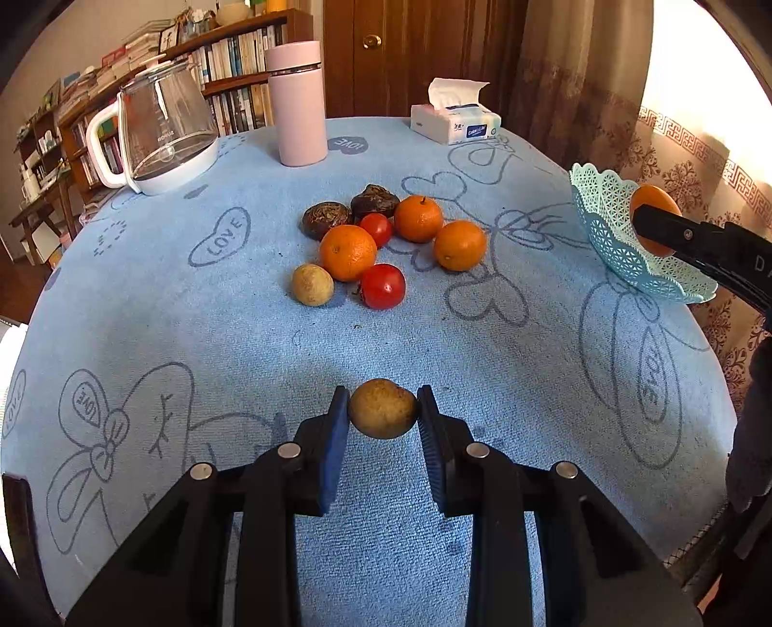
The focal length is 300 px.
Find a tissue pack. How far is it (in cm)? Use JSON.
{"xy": [454, 118], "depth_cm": 34.7}
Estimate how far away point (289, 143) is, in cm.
29.9
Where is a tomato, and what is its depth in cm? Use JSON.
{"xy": [381, 281], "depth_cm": 17.8}
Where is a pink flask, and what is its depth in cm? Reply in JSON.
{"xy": [296, 88], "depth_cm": 24.3}
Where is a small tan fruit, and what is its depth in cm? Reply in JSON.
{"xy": [384, 410], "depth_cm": 10.7}
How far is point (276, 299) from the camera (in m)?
0.194
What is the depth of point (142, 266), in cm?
20.9
